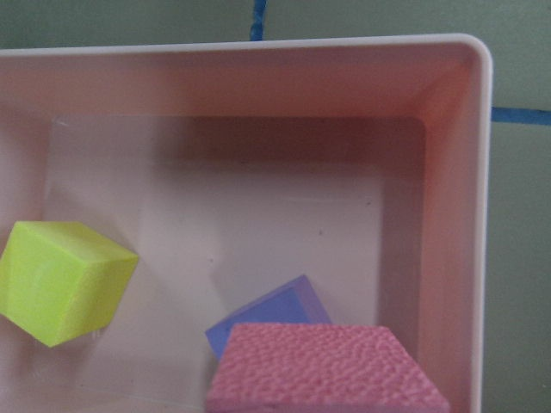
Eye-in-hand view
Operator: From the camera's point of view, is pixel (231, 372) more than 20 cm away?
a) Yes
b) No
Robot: b
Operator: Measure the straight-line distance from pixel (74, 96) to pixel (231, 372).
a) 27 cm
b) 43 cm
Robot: a
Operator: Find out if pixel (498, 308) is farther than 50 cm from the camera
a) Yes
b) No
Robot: b
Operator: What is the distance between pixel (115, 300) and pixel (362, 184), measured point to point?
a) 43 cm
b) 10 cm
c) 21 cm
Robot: c
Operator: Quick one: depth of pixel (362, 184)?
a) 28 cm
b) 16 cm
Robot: a
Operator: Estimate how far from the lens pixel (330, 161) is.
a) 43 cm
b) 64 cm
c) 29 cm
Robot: c
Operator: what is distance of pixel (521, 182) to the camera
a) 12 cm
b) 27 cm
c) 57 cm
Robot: b
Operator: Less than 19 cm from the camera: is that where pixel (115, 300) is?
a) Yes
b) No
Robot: b
